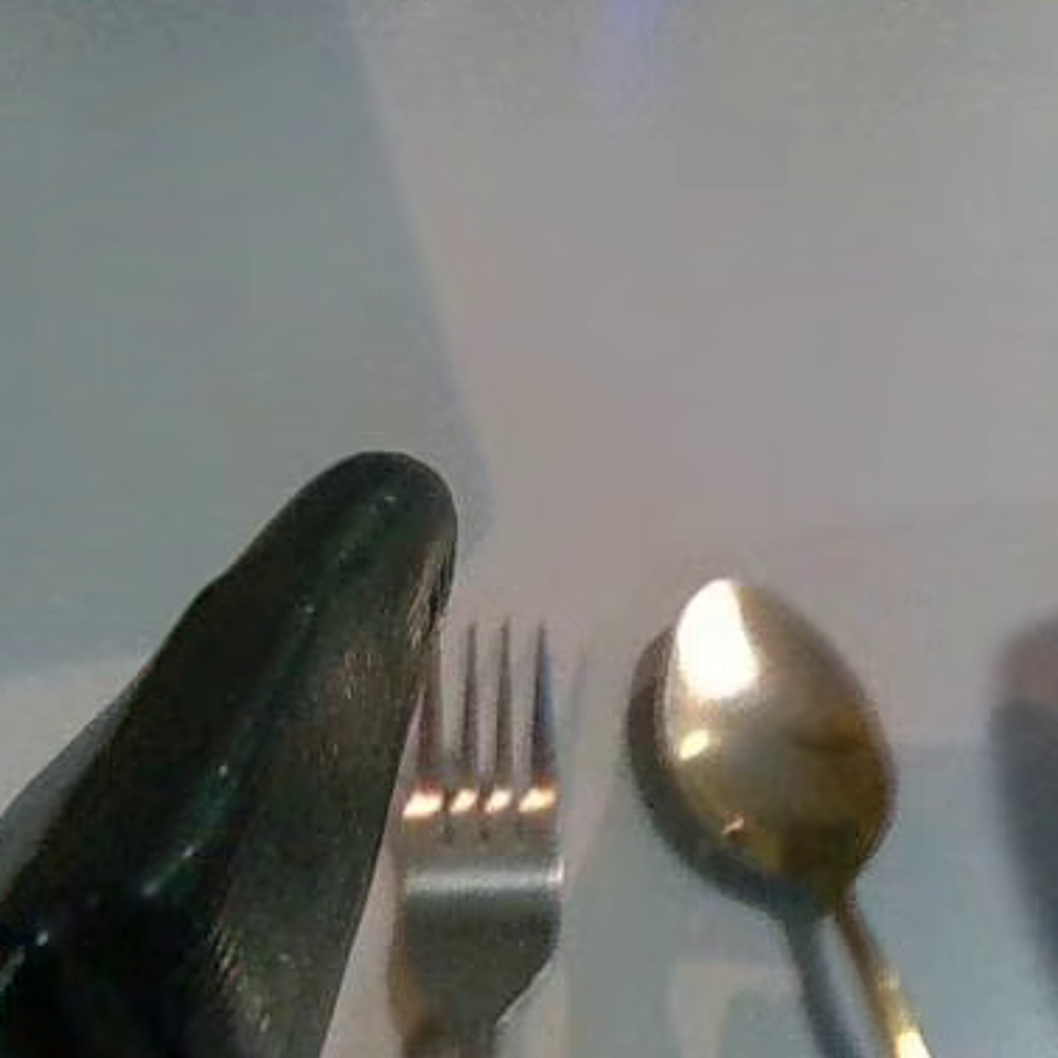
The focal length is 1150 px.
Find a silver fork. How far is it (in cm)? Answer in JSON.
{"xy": [481, 823], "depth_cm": 18.9}
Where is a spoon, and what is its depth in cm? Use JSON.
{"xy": [767, 739], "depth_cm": 20.9}
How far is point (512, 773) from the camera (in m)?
0.196
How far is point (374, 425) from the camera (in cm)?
28.7
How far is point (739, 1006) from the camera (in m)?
0.179
